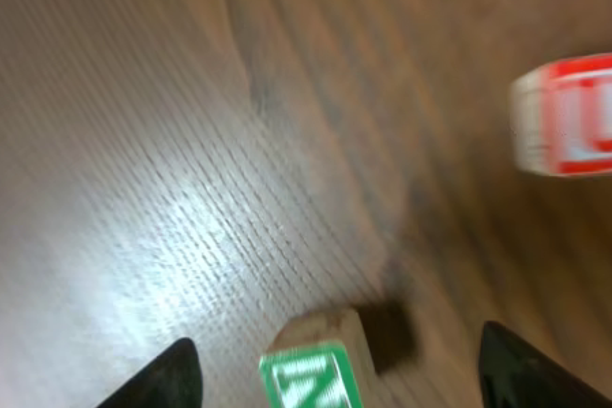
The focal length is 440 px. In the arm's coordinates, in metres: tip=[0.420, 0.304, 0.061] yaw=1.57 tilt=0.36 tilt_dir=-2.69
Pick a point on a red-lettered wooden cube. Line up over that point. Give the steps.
Red-lettered wooden cube: at (599, 104)
Spot straight below the gripper: (357, 283)
Gap right in the image ≈ 0.064 m
Gap up in the image ≈ 0.059 m
Image right, in the arm's axes = (cos(yaw), sin(yaw)) = (cos(1.57), sin(1.57)) = (0.001, 1.000)
Image up, in the arm's axes = (-sin(yaw), cos(yaw)) = (-1.000, 0.001)
Move = gap right · image right + gap up · image up = 0.064 · (0.001, 1.000) + 0.059 · (-1.000, 0.001) = (-0.059, 0.064) m
Target = tip + move = (0.420, 0.304) + (-0.059, 0.064) = (0.361, 0.368) m
Length of the move = √((-0.059)² + 0.064²) = 0.087 m
Lined up before moving (within 0.02 m)? 0.087 ≥ 0.02, so no
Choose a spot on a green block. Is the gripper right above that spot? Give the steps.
Green block: at (308, 378)
Spot straight below the gripper: (357, 283)
Gap right in the image ≈ -0.012 m
Gap up in the image ≈ -0.024 m
Image right, in the arm's axes = (cos(yaw), sin(yaw)) = (cos(1.57), sin(1.57)) = (0.001, 1.000)
Image up, in the arm's axes = (-sin(yaw), cos(yaw)) = (-1.000, 0.001)
Move = gap right · image right + gap up · image up = -0.012 · (0.001, 1.000) + (-0.024) · (-1.000, 0.001) = (0.024, -0.012) m
Target = tip + move = (0.420, 0.304) + (0.024, -0.012) = (0.444, 0.292) m
Length of the move = √(0.024² + (-0.012)²) = 0.027 m
Lined up (within 0.02 m)? 0.027 ≥ 0.02, so no
